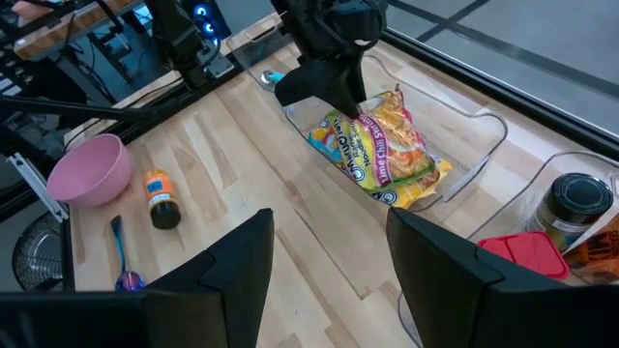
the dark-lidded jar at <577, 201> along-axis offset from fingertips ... 15.7 cm
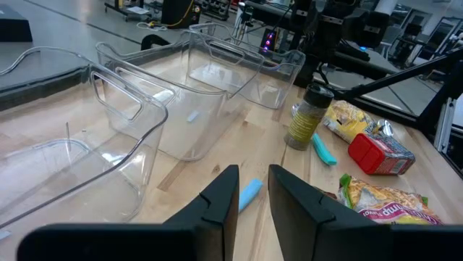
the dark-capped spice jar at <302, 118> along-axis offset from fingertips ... 26.6 cm
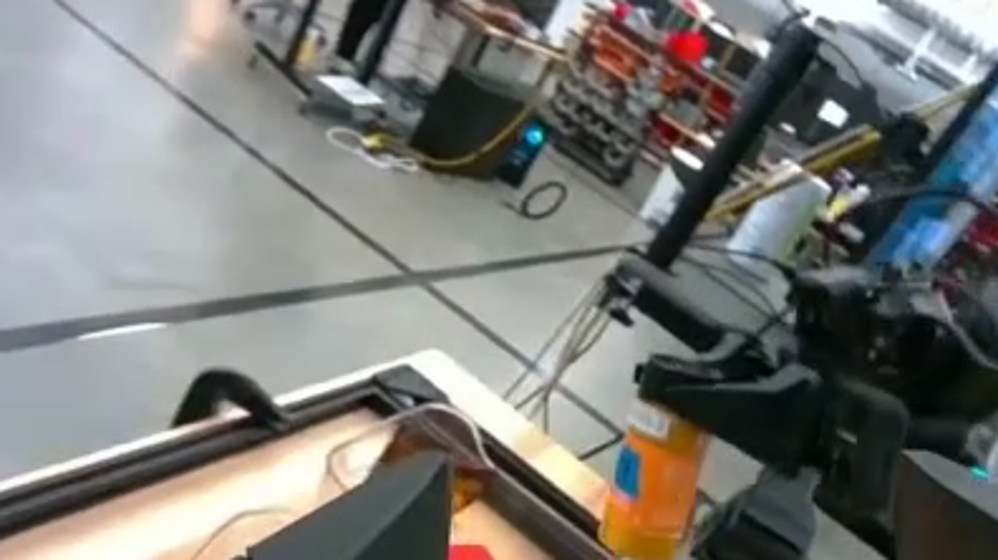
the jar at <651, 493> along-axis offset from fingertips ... 30.8 cm
